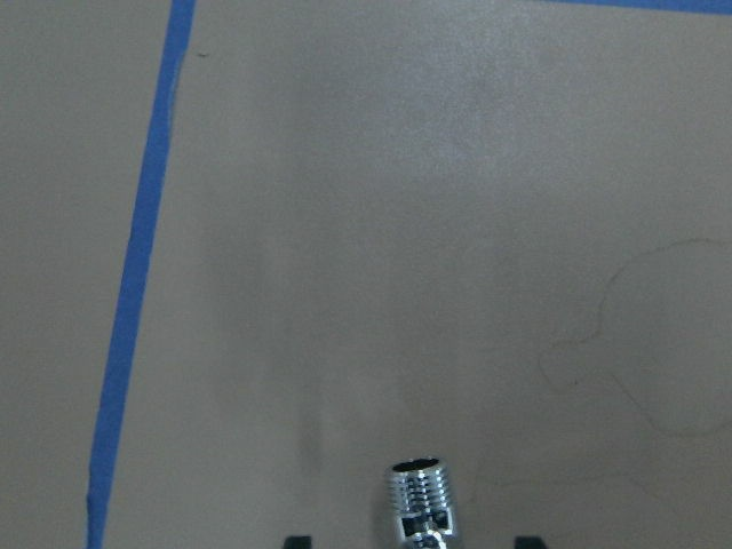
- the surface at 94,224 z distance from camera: 21 centimeters
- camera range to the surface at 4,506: 20 centimeters
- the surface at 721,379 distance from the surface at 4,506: 27 centimeters
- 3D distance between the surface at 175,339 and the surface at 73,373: 4 centimeters
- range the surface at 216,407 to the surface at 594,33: 20 centimeters
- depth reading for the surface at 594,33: 20 centimeters
